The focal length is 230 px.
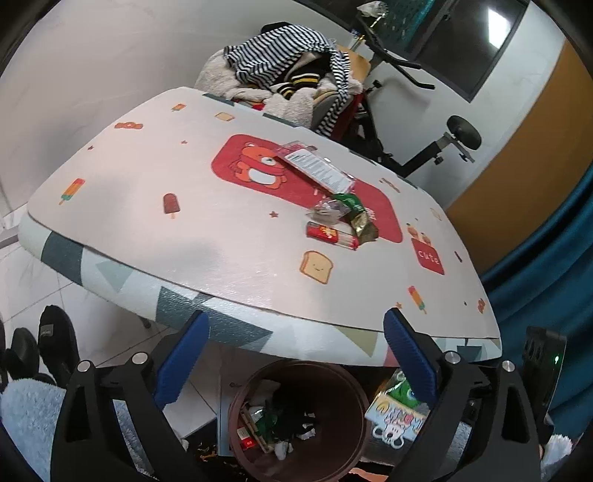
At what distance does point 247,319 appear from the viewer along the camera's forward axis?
215 millimetres

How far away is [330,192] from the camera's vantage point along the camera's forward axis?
41.0cm

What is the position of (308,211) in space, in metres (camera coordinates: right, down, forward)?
(0.021, -0.055, 0.350)

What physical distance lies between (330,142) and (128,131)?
0.51 m

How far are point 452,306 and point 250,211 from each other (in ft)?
1.34

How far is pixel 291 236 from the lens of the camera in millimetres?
301

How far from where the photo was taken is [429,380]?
6.3 centimetres

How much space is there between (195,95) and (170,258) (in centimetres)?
50.5

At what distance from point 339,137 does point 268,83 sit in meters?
0.45

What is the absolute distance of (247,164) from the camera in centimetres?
36.4

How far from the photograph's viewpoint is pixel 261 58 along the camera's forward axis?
66.4 centimetres

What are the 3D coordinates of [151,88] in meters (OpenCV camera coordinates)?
(-0.630, -0.694, 0.666)

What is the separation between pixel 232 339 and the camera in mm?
201

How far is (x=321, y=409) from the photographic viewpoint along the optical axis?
17.13 inches

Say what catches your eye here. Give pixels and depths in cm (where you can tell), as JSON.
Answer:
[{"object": "tablecloth", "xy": [148, 223], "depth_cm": 22.5}, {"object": "flat label-covered packet", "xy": [318, 170], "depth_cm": 42.0}, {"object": "gold-and-green wrapper", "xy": [361, 219], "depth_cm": 34.6}, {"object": "crumpled clear wrapper", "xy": [328, 211]}, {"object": "red stick packet", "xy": [330, 235], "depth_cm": 31.8}, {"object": "brown trash bin", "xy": [334, 375], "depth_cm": 37.4}]

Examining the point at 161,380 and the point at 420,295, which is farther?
the point at 420,295

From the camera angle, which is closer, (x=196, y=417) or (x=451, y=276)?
(x=451, y=276)

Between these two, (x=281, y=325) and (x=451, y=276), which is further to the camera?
(x=451, y=276)
